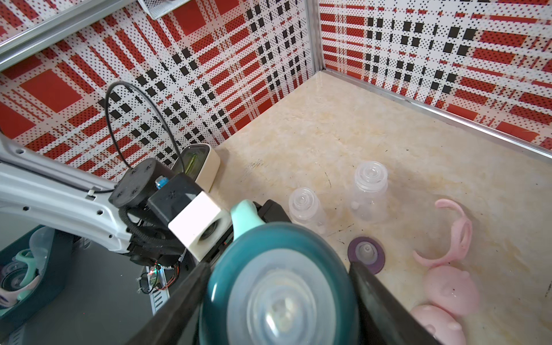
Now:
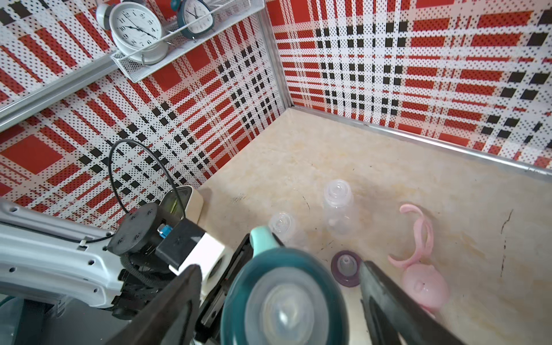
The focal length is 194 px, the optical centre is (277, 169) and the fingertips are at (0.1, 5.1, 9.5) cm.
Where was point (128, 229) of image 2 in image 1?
[128, 183]
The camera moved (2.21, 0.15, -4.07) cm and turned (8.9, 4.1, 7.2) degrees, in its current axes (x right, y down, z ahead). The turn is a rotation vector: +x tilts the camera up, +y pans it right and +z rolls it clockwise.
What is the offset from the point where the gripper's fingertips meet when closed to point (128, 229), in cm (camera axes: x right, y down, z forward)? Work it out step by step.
In image 1: (128, 183)
Lens distortion: small, but non-square pixels can throw off triangulation
Depth by eye ≈ 21.4 cm
Right of the camera ≈ -16.6 cm
Down from the camera ≈ 6.2 cm
From the fingertips = (right, down, depth) - fingertips = (-16.6, 6.2, 21.4) - (0.1, 5.1, 9.5) = (-16.7, 1.1, 11.9) cm
Would closing now pinch that exact spot? no
